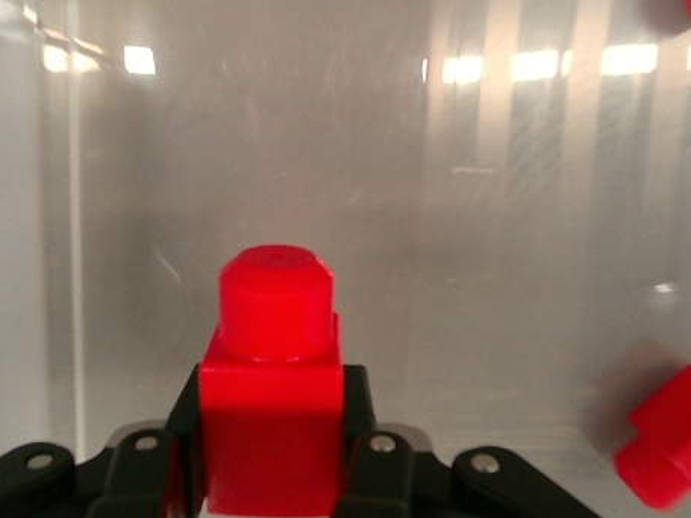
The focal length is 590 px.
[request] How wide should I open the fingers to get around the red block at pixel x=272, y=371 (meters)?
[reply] I'd put it at 0.031 meters.
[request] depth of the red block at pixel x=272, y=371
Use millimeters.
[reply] Maybe 127 millimeters.
